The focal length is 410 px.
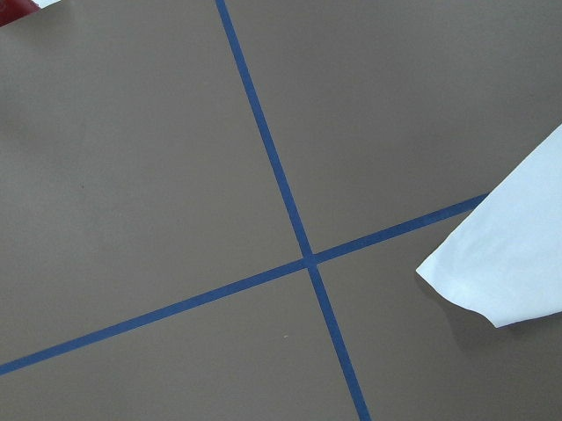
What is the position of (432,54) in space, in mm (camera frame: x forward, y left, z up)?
(417, -154, 159)

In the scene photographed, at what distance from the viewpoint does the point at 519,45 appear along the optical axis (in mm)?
406

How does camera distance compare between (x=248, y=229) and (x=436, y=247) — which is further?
(x=248, y=229)

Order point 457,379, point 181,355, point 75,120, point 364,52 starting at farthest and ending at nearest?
point 75,120, point 364,52, point 181,355, point 457,379

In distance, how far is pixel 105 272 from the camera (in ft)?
1.403

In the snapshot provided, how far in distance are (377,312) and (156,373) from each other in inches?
8.75

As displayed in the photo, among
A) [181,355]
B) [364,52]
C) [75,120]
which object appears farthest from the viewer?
[75,120]

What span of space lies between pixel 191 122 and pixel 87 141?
122 millimetres

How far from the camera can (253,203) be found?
1.368 feet

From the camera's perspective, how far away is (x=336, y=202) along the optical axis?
1.327 ft

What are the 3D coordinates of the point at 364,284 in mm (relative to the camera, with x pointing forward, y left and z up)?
(386, -79, -70)

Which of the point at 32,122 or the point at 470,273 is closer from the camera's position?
the point at 470,273

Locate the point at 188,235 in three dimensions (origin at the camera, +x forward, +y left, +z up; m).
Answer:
(0.421, 0.095, -0.026)

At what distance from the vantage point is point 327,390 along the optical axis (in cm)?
37.4

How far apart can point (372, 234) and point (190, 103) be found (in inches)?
9.45

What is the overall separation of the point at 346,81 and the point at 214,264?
0.232 metres

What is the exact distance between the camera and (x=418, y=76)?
41.5cm

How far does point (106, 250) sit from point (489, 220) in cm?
38.1

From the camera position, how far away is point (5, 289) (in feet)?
1.447

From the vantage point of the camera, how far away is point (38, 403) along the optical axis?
1.354 ft

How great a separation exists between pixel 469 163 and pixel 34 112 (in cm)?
48.0

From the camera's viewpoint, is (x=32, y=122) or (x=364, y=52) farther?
(x=32, y=122)

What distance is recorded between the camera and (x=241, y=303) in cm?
40.1
